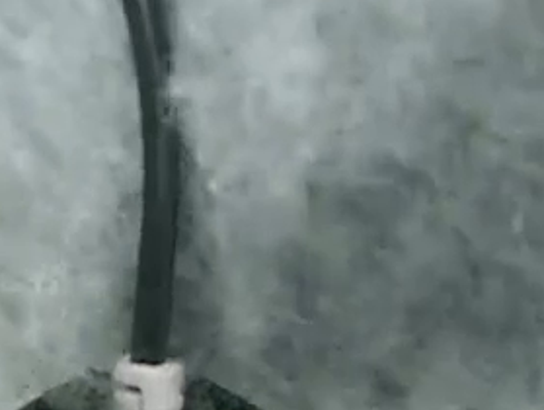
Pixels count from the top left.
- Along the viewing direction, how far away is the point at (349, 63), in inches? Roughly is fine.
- Around 5 inches
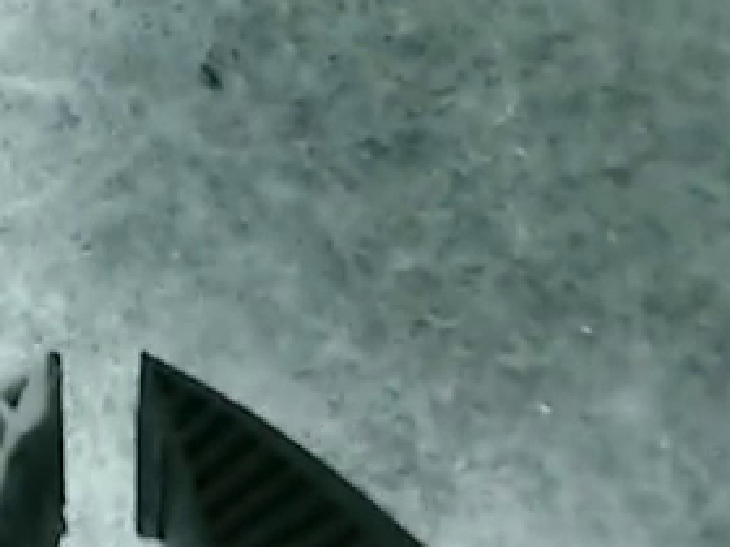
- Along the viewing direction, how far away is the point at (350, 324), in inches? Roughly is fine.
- Around 5 inches
